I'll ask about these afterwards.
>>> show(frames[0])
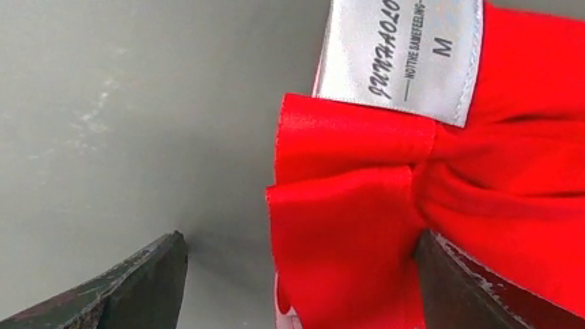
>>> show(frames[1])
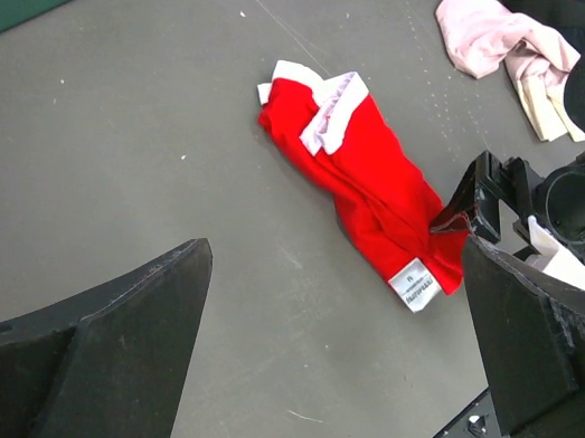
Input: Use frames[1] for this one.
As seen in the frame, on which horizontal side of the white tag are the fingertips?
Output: left
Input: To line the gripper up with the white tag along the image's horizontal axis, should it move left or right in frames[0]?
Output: right
